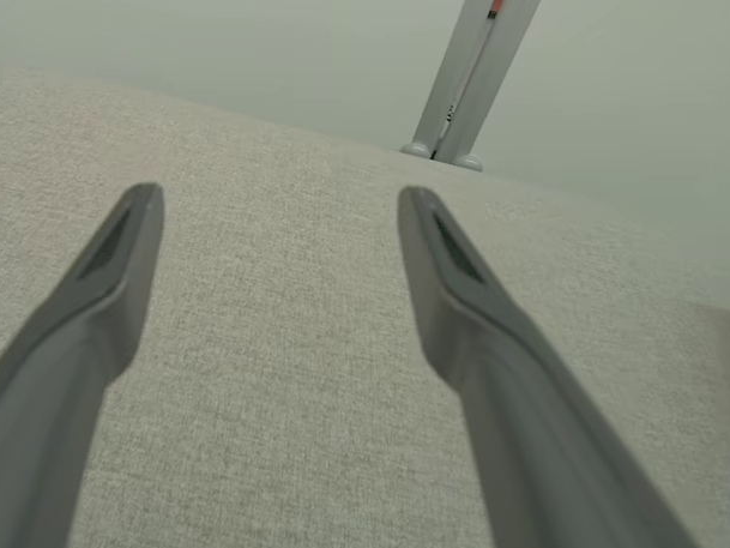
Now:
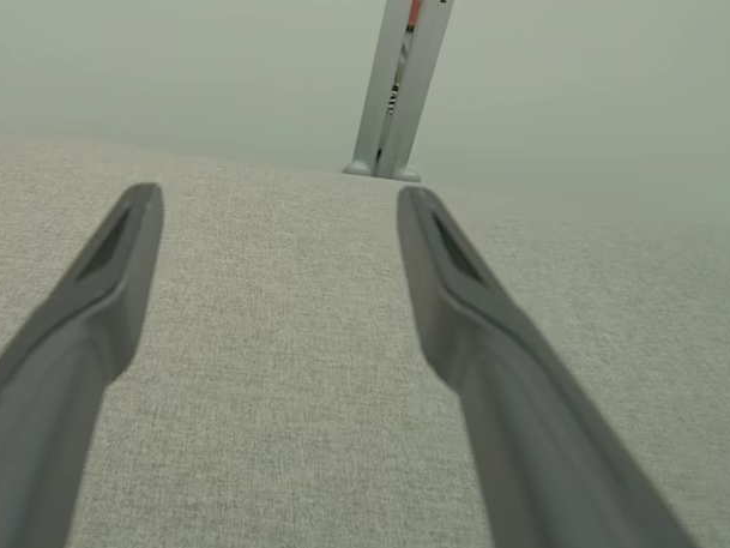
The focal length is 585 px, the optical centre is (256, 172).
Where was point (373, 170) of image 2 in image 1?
[433, 153]
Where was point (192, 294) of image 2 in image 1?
[259, 275]
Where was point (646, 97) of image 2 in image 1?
out of view
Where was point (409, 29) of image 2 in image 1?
[495, 5]
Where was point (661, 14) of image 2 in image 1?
out of view
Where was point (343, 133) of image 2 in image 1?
[411, 105]
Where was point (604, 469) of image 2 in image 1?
on the gripper
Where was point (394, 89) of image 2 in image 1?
[471, 69]
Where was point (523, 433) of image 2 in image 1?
on the gripper
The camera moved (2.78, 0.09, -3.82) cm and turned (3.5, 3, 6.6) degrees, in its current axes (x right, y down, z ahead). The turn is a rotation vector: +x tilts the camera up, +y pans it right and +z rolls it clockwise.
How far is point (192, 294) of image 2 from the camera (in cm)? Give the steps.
Same point in image 1: (259, 275)
Lens distortion: small
Without the rotation = (259, 275) rotated by (-3.5, -3, -6.6) degrees = (242, 313)
Parallax in x = 242 - 192 = 50 px
Pixels from centre = 242 - 256 = -14 px
Depth = (focal length * move right - pixels from centre * move ahead) / parallax = (585 * 2.78 - (-14) * (-3.82)) / 50 = (1626.3 - 53.48) / 50 = 1572.82 / 50 = 31.5 cm
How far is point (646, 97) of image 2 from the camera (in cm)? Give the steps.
Same point in image 1: out of view, so can't triangulate
Estimated depth: about 75.3 cm
